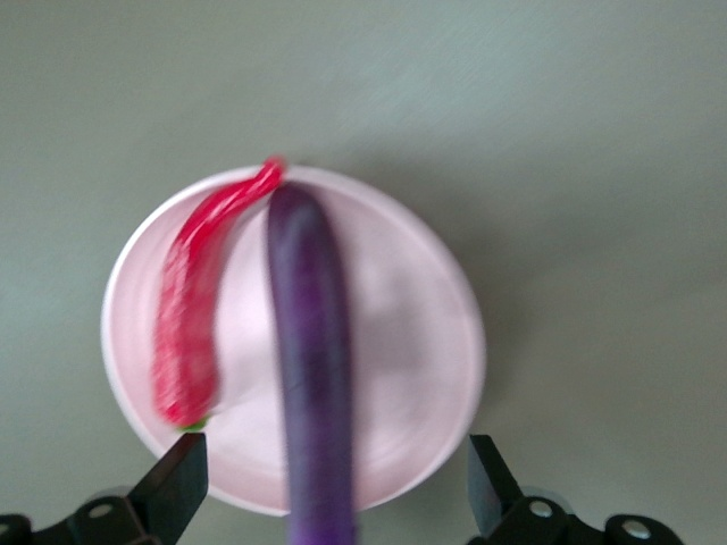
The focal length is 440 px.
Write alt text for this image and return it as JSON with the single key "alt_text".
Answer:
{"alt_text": "Slightly blurry overhead view of a red chili pepper and a purple eggplant on a pale pink plate, with black gripper fingers at the bottom corners."}
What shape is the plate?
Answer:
Round
If I'm looking through this camera, how far away is the purple eggplant at (308,341) (centimetres)?
Answer:
21.2
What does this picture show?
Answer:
A red chili pepper and a long purple eggplant lie on a pale pink plate on a grey-green surface, with two black gripper fingers at the bottom of the view.
